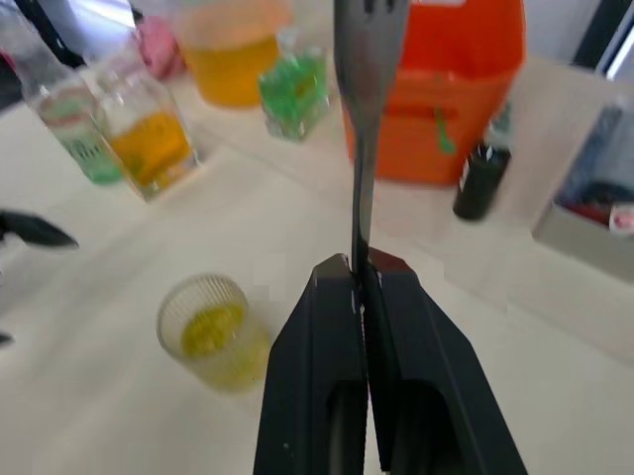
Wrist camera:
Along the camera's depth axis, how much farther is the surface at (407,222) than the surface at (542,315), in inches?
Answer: It's 2.9 inches deeper.
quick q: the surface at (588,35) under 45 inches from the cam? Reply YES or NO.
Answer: YES.
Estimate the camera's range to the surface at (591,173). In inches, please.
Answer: That's 15.0 inches.
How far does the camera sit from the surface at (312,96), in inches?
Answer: Close to 20.1 inches.
